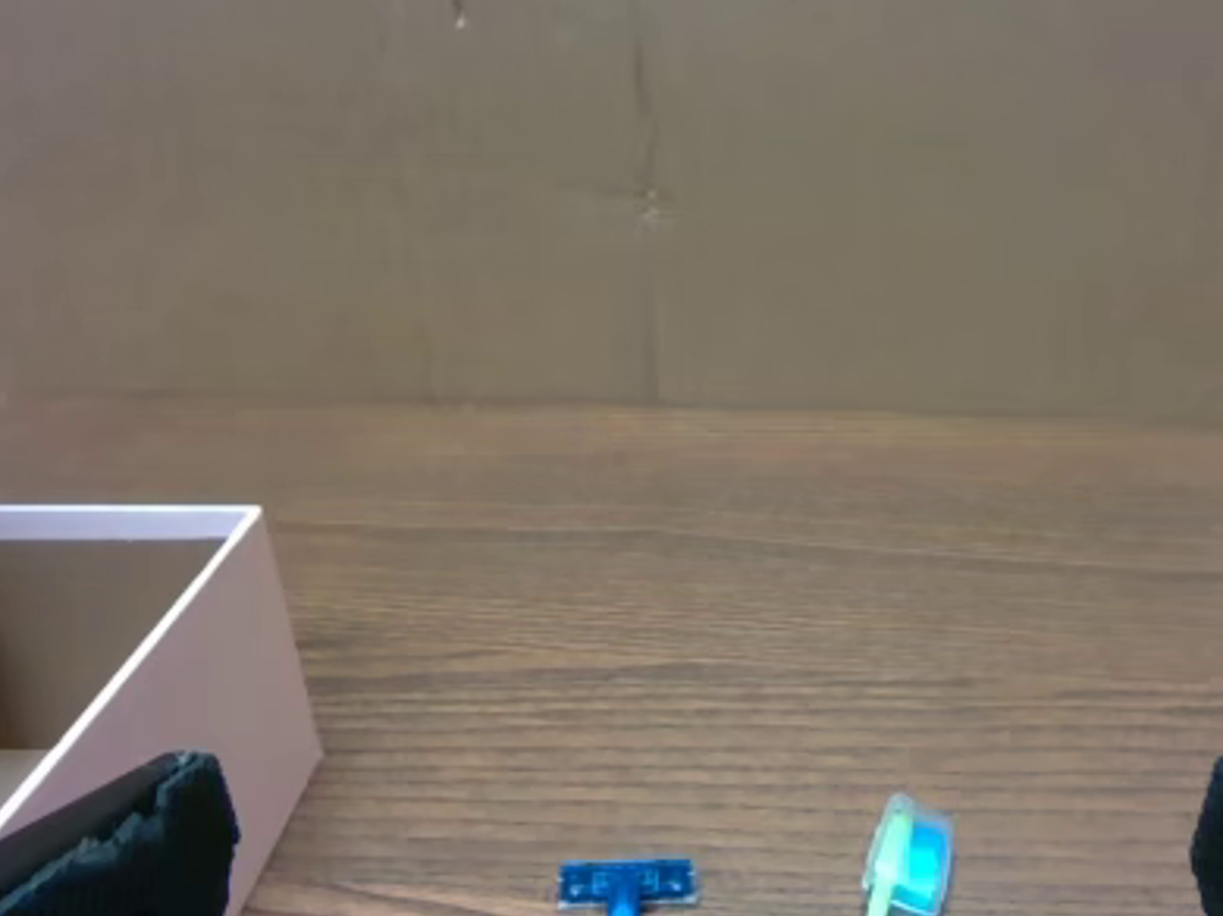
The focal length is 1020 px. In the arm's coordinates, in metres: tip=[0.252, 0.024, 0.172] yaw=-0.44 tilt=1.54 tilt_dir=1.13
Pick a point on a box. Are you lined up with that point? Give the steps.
Box: pixel (98, 622)
Spot straight below the gripper: below the picture
Error right in the picture: about -0.205 m
Error up in the picture: about 0.206 m
Picture right, in the arm's axes = (cos(yaw), sin(yaw)) = (cos(-0.44), sin(-0.44)) = (0.905, -0.426)
Picture up, in the arm's axes = (-sin(yaw), cos(yaw)) = (0.426, 0.905)
Move = error right * picture right + error up * picture up = -0.205 * (0.905, -0.426) + 0.206 * (0.426, 0.905) = (-0.098, 0.274) m
New position = tip + move = (0.252, 0.024) + (-0.098, 0.274) = (0.154, 0.298) m
Length of the move = sqrt((-0.098)^2 + 0.274^2) = 0.291 m
Lined up (within 0.02 m)? 0.291 >= 0.02, so no
